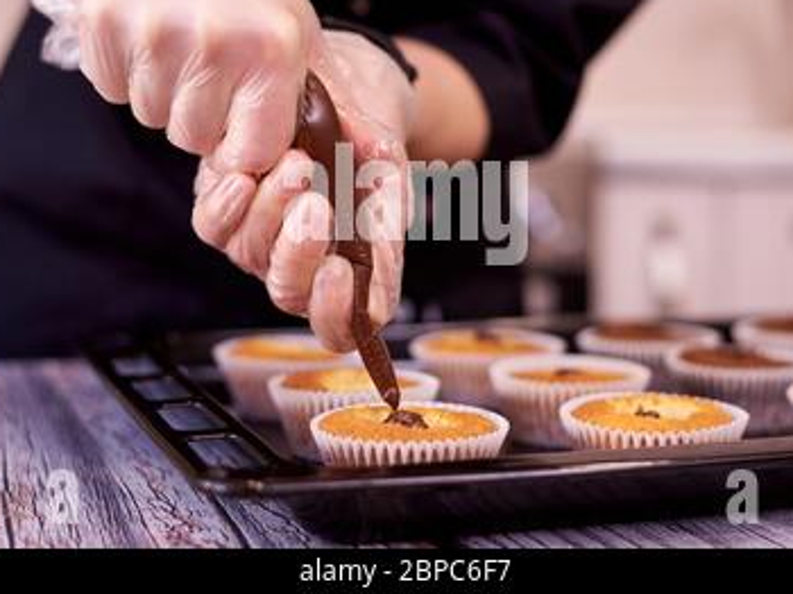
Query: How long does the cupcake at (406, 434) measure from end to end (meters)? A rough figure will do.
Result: 0.07 meters
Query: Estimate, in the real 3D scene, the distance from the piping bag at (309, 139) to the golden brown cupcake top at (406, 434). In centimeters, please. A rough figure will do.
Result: 11 centimeters
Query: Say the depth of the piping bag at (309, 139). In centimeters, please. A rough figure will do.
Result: 66 centimeters
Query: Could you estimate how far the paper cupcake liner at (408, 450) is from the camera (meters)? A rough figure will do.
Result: 0.67 meters
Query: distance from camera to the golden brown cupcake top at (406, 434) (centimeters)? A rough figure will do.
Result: 68 centimeters
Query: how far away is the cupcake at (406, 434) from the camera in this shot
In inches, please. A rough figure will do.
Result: 27 inches
